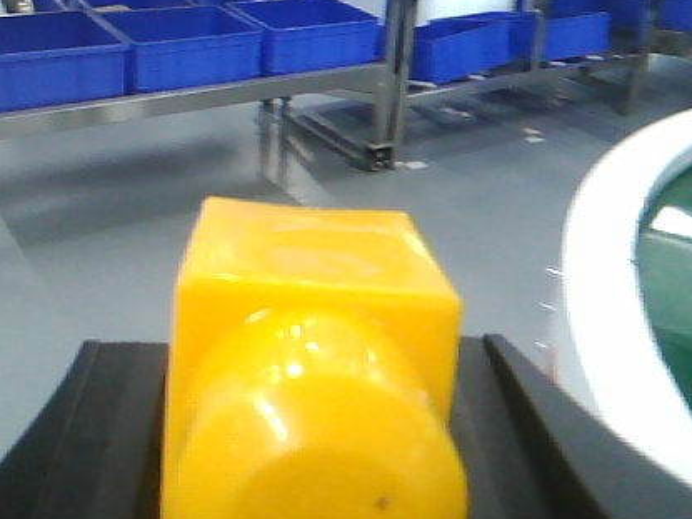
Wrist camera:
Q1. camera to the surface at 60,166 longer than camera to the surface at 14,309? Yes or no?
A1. Yes

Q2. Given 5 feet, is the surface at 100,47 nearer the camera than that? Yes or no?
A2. No

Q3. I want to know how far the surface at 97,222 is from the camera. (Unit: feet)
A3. 7.7 feet

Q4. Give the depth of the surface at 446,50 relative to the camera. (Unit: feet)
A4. 9.7 feet

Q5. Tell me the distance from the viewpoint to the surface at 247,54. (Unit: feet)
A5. 7.8 feet

